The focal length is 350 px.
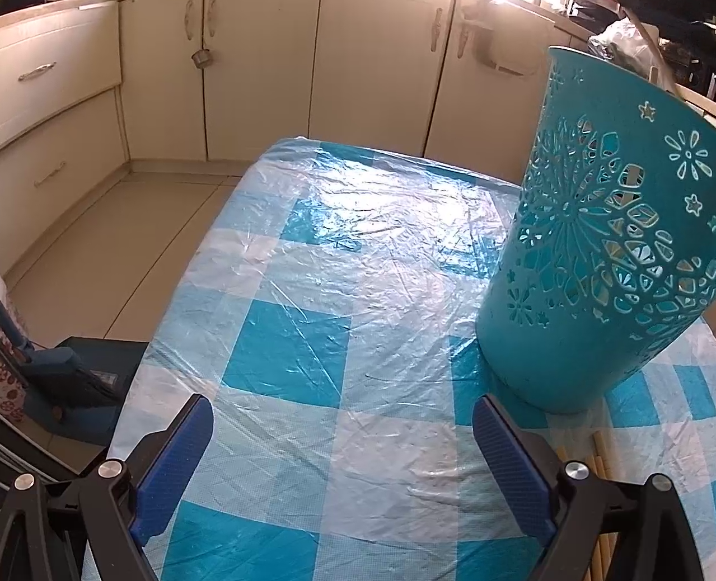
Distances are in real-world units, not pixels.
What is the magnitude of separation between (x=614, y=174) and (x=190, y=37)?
1.185 metres

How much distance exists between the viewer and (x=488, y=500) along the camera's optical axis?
122 mm

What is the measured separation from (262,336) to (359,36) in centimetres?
96.9

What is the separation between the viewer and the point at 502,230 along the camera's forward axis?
11.26 inches

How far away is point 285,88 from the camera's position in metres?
0.909

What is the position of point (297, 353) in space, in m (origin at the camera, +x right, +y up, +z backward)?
(-0.030, -0.031, -0.165)

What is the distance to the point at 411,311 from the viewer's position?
19.8cm

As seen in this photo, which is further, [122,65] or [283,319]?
[122,65]

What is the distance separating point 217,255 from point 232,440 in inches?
4.77

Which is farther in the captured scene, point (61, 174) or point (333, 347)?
point (61, 174)

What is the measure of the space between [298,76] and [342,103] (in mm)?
159

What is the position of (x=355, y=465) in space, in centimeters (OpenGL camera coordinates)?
(0.0, -7.2, -12.9)

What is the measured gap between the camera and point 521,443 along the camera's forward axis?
0.080m

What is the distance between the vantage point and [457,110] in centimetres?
90.2

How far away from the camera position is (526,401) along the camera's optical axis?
16.2 cm

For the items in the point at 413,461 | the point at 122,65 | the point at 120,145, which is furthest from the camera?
the point at 120,145

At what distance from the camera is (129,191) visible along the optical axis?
1.044 meters

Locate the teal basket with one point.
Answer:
[623, 253]
